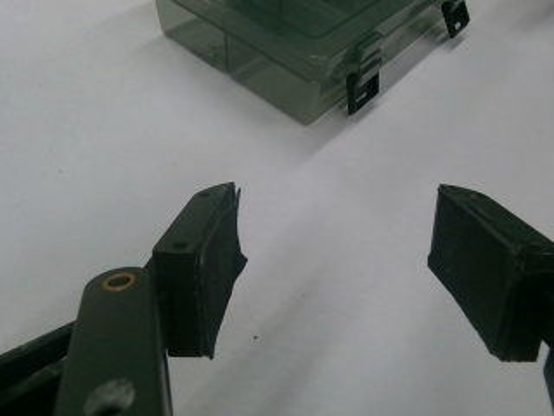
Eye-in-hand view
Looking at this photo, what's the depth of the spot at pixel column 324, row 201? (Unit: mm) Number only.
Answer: 186
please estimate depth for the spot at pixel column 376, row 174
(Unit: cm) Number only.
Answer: 19.8
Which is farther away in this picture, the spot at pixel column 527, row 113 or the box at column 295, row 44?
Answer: spot at pixel column 527, row 113
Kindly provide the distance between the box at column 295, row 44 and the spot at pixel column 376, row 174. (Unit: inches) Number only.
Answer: 3.1
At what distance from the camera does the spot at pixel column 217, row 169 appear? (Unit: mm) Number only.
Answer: 193
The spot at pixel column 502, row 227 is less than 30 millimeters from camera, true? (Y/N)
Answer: N
